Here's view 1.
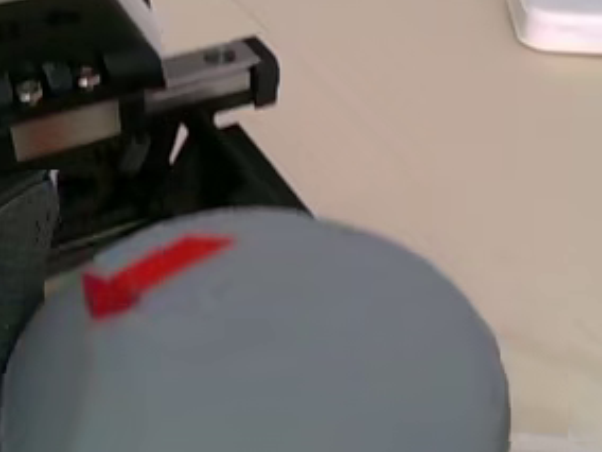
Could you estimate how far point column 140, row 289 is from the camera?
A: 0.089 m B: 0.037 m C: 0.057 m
A

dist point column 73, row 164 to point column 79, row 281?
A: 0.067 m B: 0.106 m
A

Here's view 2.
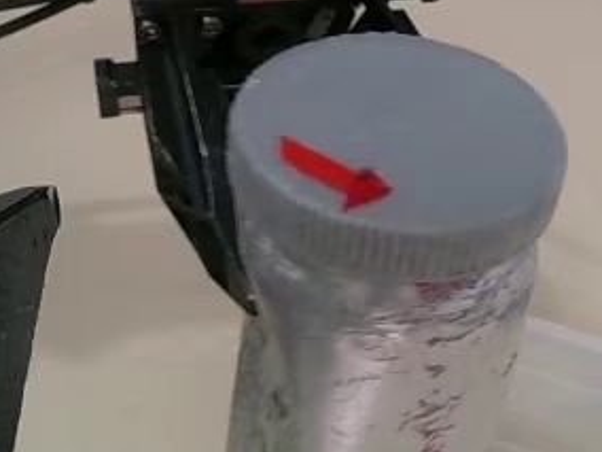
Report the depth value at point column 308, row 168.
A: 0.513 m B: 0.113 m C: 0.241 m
B

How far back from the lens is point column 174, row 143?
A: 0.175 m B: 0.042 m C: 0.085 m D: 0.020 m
A

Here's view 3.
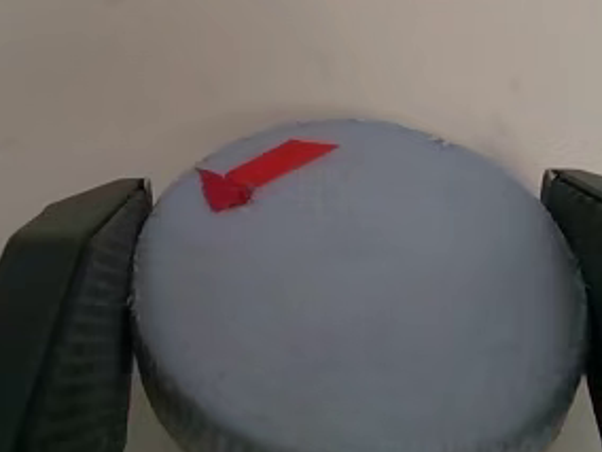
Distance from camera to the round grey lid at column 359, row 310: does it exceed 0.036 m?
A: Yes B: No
A

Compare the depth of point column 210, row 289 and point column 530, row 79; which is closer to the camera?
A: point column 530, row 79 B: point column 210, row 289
B

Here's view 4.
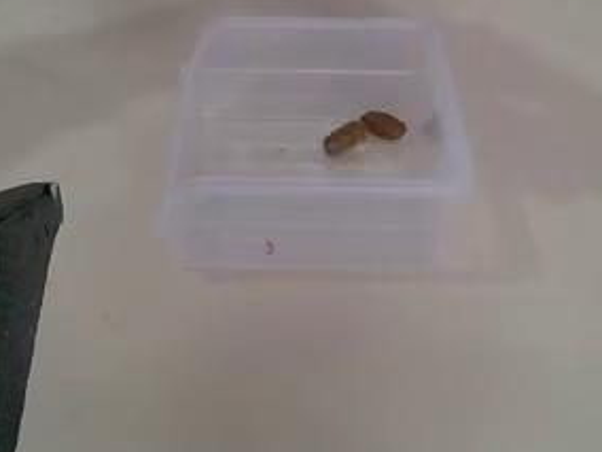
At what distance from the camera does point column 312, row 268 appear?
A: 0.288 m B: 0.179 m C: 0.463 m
A

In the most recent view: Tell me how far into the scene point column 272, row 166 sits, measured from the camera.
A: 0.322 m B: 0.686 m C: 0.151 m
A

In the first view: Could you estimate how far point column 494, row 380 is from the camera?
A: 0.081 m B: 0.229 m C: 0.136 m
A

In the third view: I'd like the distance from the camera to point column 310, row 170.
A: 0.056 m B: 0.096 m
B

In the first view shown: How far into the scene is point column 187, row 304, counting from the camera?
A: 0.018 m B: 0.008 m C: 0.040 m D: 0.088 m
D

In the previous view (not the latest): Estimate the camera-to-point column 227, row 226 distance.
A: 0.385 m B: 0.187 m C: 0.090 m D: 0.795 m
C

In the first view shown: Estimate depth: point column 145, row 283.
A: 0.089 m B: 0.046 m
A

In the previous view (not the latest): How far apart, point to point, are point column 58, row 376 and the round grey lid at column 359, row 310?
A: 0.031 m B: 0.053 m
A

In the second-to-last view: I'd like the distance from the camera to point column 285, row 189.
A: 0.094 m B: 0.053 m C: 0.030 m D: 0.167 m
A

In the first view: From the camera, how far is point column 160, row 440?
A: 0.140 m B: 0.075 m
B

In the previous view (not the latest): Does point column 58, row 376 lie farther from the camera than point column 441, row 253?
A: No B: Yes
A

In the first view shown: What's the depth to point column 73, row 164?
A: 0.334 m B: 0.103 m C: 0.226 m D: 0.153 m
D

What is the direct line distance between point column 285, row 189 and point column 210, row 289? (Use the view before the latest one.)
0.015 m

